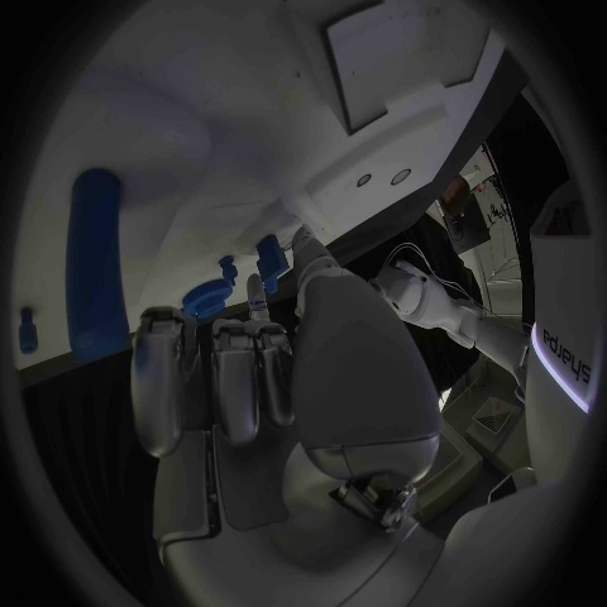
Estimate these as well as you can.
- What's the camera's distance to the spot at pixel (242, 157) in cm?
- Around 6.5 centimeters.
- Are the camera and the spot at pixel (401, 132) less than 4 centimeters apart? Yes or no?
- No.
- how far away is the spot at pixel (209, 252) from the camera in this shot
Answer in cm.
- Around 12.4 centimeters.
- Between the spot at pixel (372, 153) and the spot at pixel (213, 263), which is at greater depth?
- The spot at pixel (213, 263).
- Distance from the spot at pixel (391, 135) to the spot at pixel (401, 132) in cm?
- Around 0.8 centimeters.
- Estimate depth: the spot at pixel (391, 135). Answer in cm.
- Around 8.2 centimeters.
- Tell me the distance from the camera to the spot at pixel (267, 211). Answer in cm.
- Around 11.8 centimeters.
